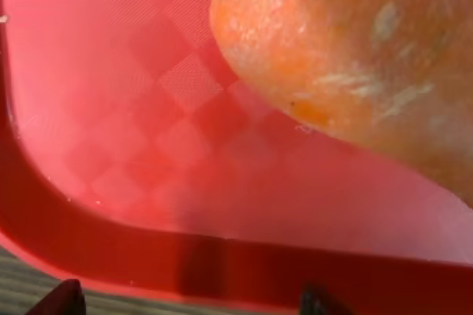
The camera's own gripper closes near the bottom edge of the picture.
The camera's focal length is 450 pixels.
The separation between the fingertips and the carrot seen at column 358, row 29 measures 0.06m.
